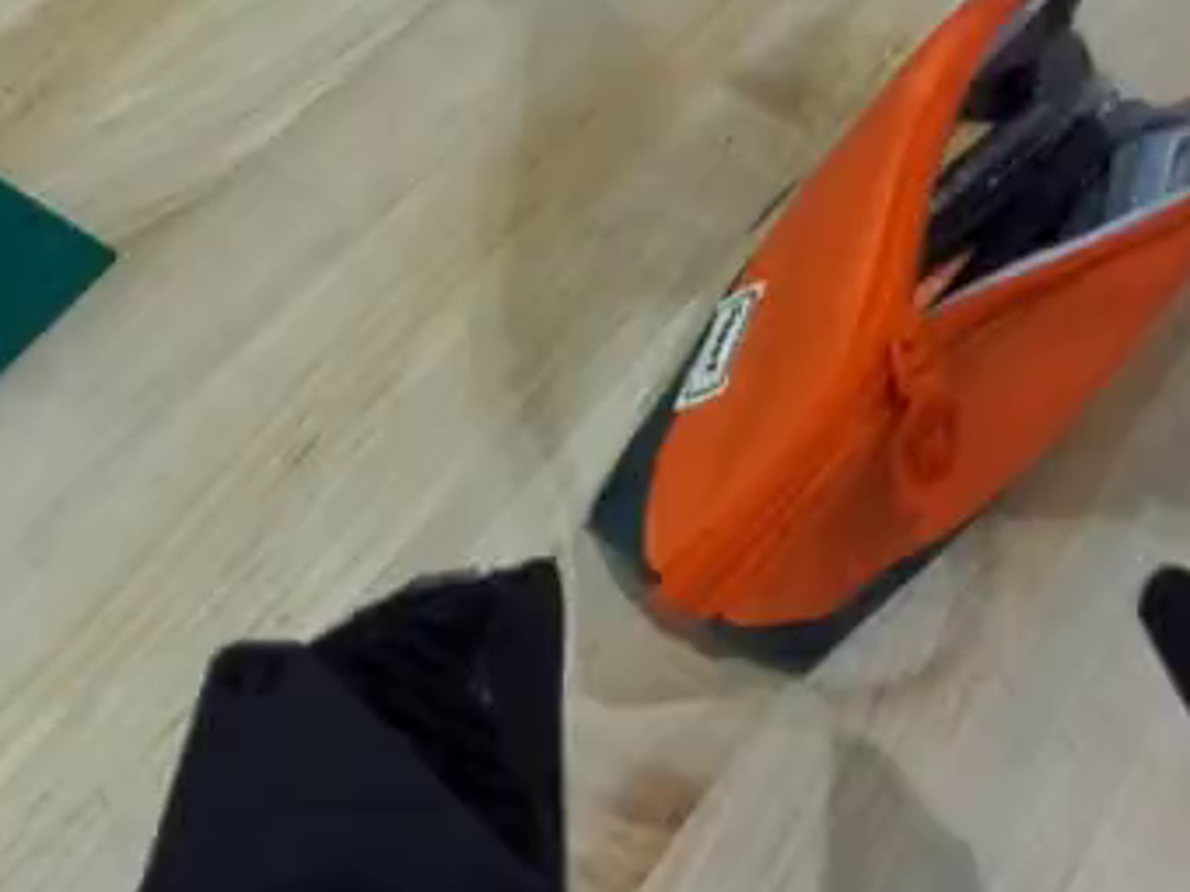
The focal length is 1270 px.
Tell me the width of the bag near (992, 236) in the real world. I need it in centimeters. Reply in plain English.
Side to side, the width of the bag near (992, 236) is about 9.7 cm.

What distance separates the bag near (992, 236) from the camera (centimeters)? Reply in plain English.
The depth of the bag near (992, 236) is 38.1 cm.

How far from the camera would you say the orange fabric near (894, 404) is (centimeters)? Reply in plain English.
The orange fabric near (894, 404) is at a depth of 28.8 cm.

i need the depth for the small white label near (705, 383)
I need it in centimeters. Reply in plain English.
From the viewpoint of this photo, the small white label near (705, 383) is 33.8 cm away.

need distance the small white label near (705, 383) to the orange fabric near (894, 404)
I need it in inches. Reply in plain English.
The small white label near (705, 383) and the orange fabric near (894, 404) sit about 2.5 in from each other.

